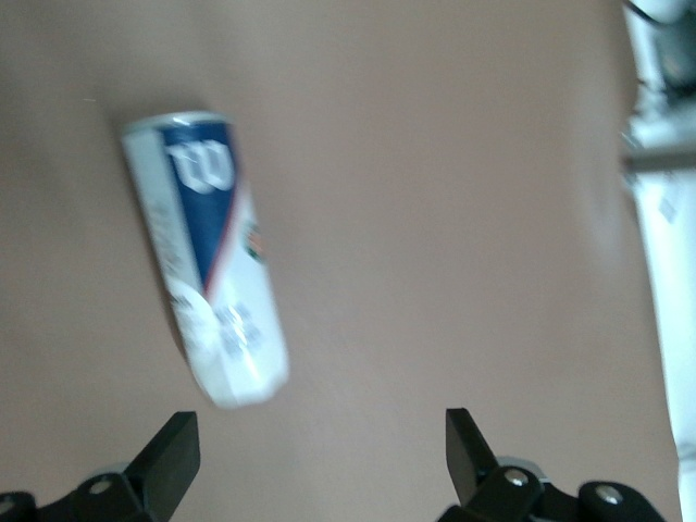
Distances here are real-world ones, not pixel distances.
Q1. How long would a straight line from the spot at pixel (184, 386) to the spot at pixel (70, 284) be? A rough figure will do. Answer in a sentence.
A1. It comes to 5 inches.

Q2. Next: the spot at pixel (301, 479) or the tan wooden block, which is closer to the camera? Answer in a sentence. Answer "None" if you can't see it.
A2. None

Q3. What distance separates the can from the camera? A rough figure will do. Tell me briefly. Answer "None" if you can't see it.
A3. Maybe 12 inches.

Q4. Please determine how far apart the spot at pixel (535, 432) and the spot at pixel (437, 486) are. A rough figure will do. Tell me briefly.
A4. Straight line: 6 inches.

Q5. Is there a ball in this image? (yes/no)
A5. No

